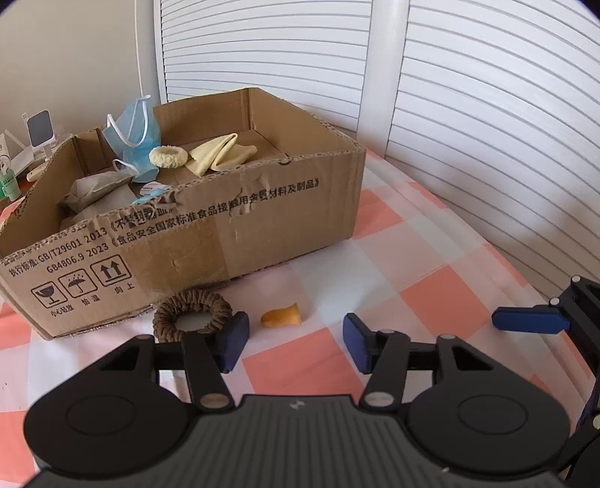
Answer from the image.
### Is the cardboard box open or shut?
The cardboard box is open at the top.

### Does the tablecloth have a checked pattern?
Yes, the tablecloth has a checked pattern.

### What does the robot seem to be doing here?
It seems to be reaching for the small orange piece on the table, perhaps to pick it up.

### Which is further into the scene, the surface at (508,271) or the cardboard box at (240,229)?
the surface at (508,271)

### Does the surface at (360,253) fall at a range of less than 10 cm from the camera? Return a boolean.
false

